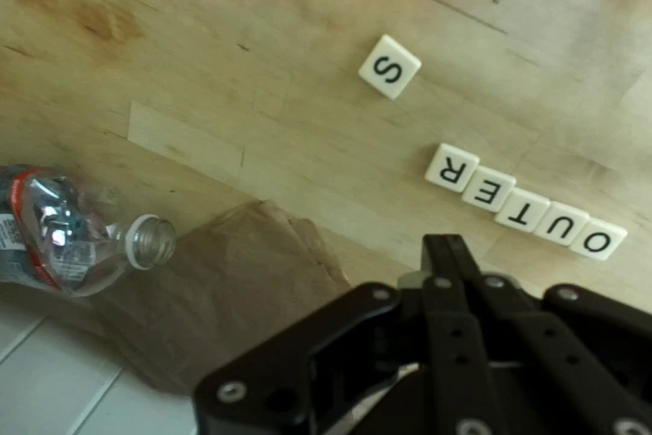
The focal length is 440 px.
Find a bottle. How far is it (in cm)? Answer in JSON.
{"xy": [55, 243], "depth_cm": 21.6}
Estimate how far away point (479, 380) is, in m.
0.08
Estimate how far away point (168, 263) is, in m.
0.27
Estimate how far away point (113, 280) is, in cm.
23.2
